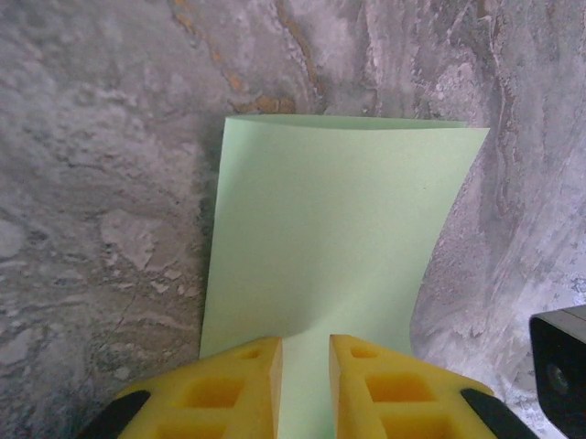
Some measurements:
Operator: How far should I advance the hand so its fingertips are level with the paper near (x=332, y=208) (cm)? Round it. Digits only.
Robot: 1
